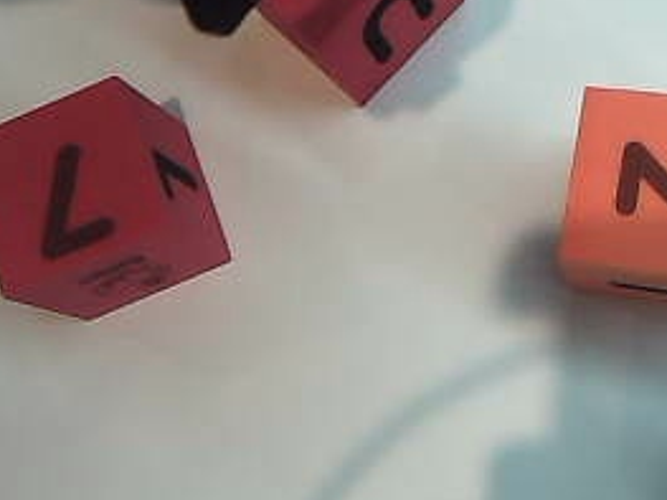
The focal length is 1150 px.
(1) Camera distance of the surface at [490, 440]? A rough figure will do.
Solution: That's 35 cm.
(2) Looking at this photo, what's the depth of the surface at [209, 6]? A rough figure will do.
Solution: It's roughly 22 cm from the lens.
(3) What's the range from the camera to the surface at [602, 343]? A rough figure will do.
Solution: Roughly 34 cm from the viewpoint.
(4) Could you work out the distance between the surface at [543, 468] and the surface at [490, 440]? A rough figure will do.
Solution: Roughly 2 cm in a straight line.
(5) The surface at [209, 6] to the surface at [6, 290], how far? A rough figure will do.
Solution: 15 cm or so.
